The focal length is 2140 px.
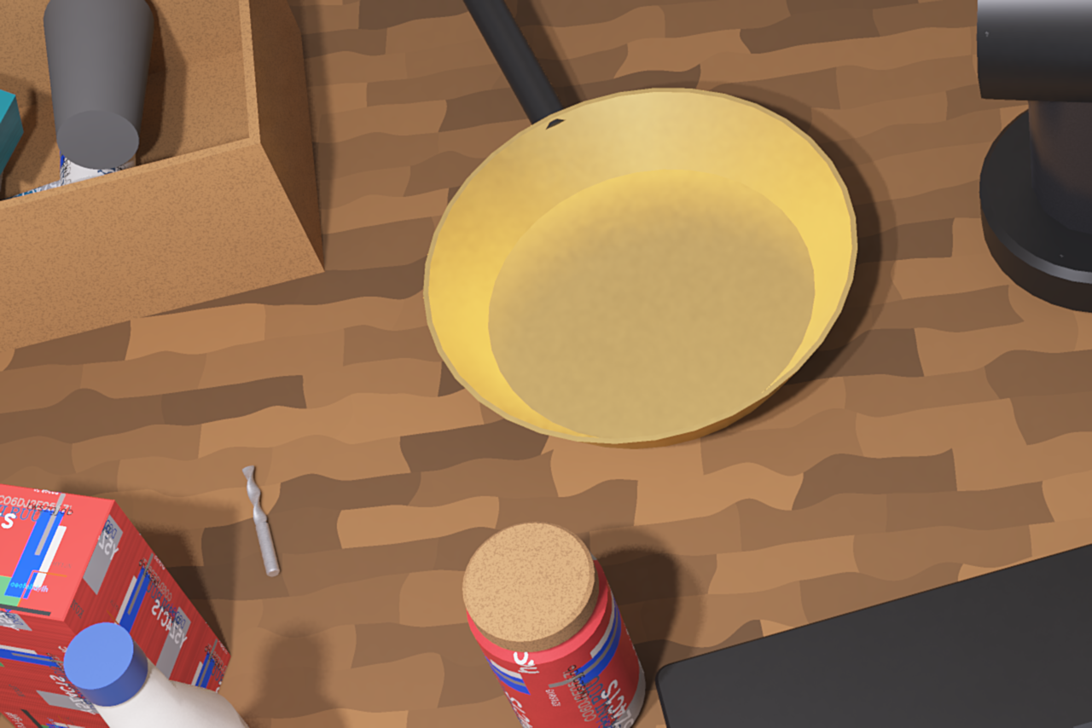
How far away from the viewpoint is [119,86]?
1.26 meters

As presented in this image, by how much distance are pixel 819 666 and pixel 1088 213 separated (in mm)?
278

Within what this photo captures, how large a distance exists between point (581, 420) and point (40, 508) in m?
0.30

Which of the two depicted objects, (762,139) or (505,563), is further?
(762,139)

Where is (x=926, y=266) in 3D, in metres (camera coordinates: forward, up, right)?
(1.179, 0.054, 0.209)

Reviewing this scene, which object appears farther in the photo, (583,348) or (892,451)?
(583,348)

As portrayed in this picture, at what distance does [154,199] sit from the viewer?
1.20m

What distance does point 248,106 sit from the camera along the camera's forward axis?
1.19 m

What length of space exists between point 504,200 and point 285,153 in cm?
12.9

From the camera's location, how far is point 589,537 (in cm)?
112.9

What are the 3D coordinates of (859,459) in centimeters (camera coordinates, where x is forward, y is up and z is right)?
(112.0, -5.0, 16.4)

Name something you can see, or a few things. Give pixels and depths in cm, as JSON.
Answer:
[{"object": "jar", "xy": [552, 630], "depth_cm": 96.0}, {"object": "pan", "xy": [636, 259], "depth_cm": 122.0}]

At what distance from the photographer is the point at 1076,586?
104.1 cm

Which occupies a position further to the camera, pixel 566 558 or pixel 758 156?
pixel 758 156

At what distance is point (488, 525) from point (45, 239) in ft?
1.00

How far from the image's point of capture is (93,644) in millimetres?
881

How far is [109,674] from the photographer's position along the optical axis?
0.87m

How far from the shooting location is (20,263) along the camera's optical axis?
1.23m
